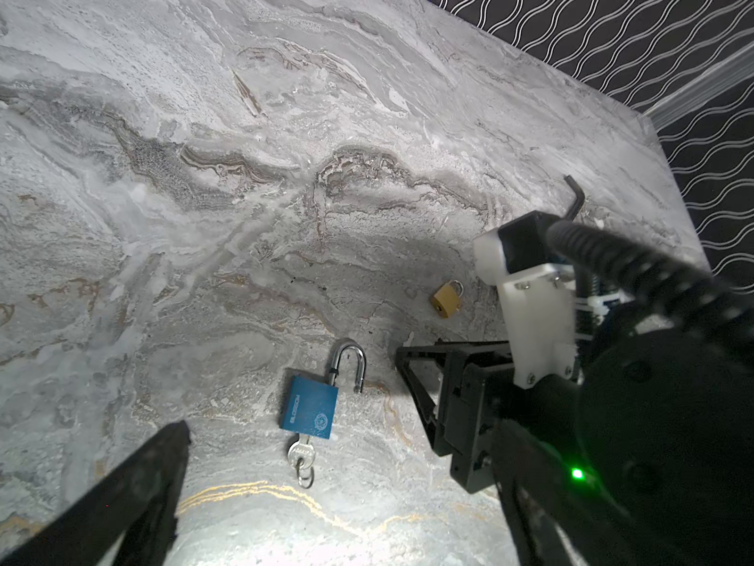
Where's the silver key near <301, 453> relative to the claw, left or right? -> left
Where's the brass padlock near <445, 298> relative to the claw, left or right? -> right
Where's the blue padlock near <308, 407> relative to the claw, left or right? -> left
